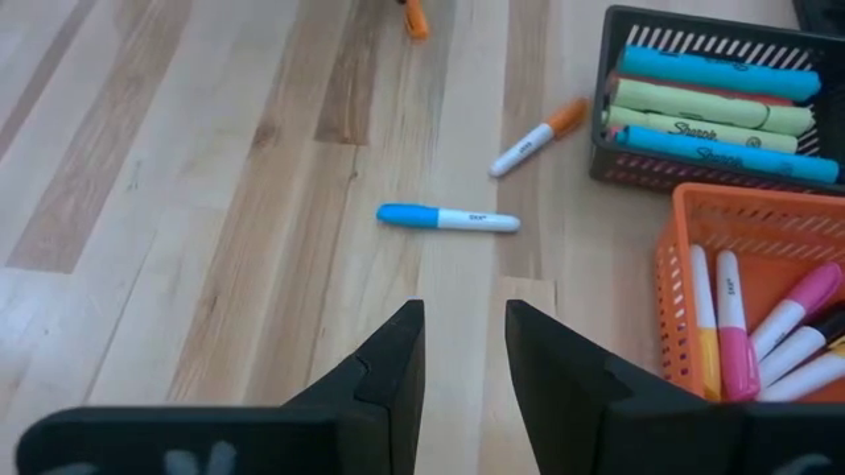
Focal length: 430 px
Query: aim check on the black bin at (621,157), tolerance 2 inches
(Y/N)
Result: N.
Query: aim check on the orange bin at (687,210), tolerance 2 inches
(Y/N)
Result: N.
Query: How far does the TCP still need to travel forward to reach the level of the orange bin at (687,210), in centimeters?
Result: 12.4
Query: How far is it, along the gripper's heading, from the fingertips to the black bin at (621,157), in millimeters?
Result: 152
